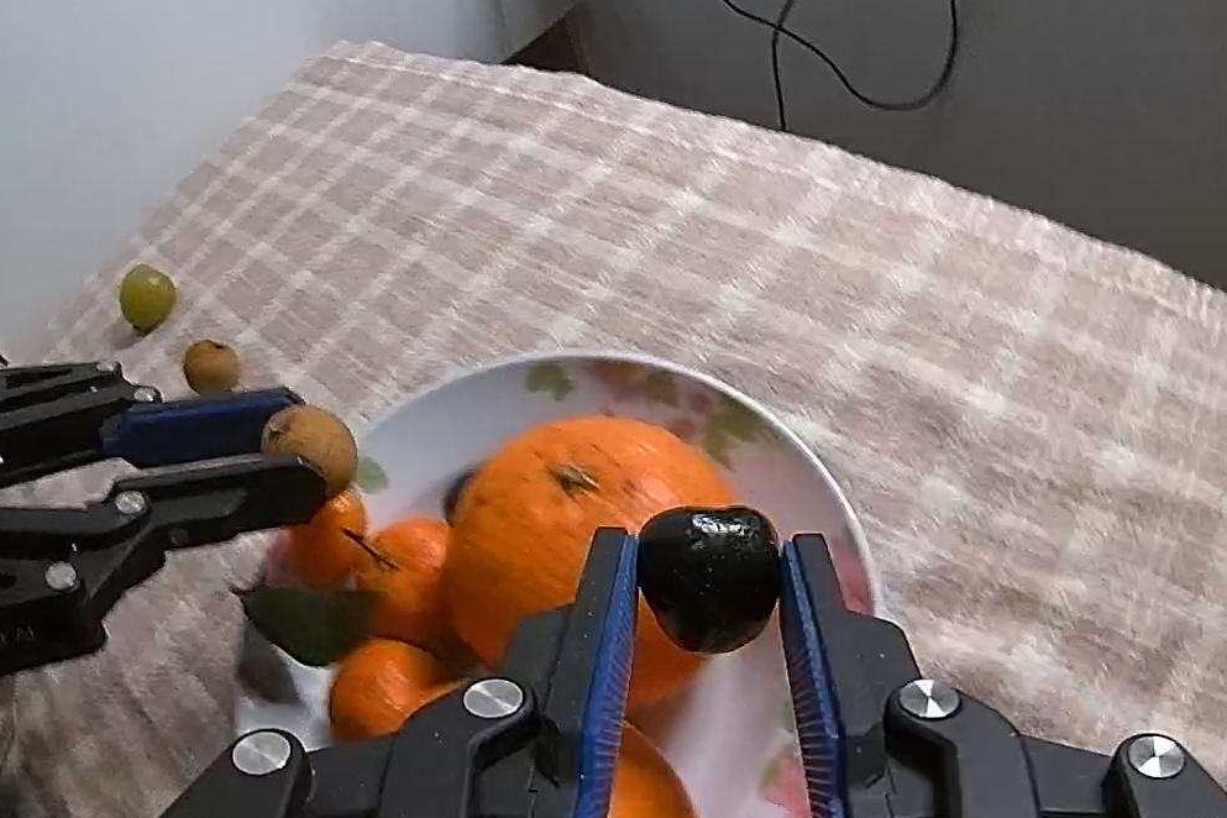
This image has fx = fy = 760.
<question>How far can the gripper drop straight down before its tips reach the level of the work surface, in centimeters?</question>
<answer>About 8.4 cm.</answer>
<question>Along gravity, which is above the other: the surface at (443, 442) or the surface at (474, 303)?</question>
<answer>The surface at (443, 442).</answer>
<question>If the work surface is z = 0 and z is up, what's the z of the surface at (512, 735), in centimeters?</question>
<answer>About 12.8 cm.</answer>
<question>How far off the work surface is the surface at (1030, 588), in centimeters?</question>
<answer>About 0.0 cm.</answer>
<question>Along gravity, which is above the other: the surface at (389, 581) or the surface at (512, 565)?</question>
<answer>The surface at (512, 565).</answer>
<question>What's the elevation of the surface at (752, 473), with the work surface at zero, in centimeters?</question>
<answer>About 2.5 cm.</answer>
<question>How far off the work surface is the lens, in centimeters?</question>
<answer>About 20.8 cm.</answer>
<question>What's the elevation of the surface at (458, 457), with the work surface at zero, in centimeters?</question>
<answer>About 2.0 cm.</answer>
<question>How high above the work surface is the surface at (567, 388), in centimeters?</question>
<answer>About 2.7 cm.</answer>
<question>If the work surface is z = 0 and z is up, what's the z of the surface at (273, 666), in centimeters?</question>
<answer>About 2.9 cm.</answer>
